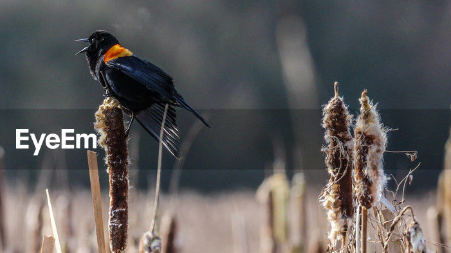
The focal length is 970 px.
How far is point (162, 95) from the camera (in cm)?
132.1
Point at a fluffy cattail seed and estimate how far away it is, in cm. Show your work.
Pixel: (338, 166)
Edges: (334, 82), (338, 237)
Span in pixels = sqrt((338 - 334)^2 + (237 - 82)^2) = 155 px
True span: about 16.6 cm
Depth = focal length * true span / span in pixels = 970 * 16.6 / 155 = 103.9 cm
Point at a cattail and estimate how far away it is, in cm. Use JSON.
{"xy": [365, 202], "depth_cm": 98.3}
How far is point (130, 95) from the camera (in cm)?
132.3
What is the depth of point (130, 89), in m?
1.335
